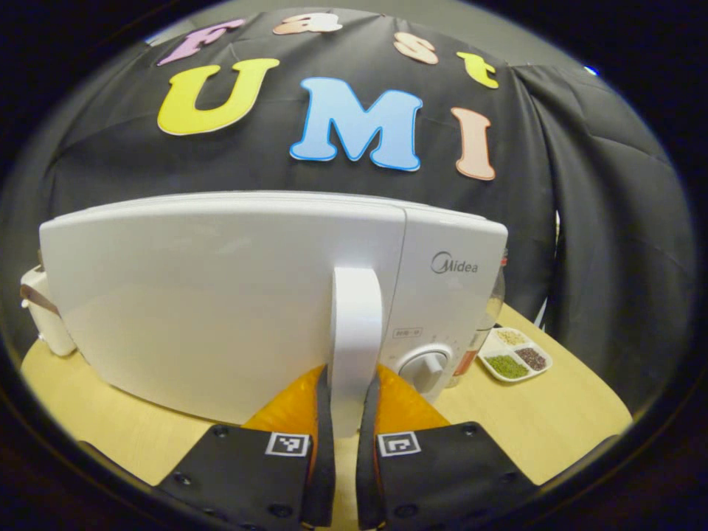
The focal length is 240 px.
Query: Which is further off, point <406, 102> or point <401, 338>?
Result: point <406, 102>
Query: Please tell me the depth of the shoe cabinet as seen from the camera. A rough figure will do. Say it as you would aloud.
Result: not visible
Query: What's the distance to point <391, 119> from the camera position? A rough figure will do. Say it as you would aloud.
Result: fifty-seven centimetres
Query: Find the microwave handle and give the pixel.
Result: <357, 331>
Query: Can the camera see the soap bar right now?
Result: nope
